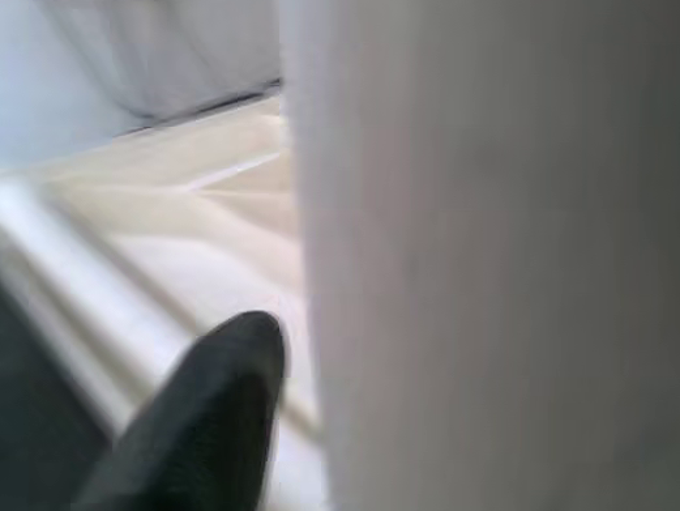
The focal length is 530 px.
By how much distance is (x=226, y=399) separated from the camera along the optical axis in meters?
0.068

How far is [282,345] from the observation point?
102 millimetres

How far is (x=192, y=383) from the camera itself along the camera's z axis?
0.072 meters

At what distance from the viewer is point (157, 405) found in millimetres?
75
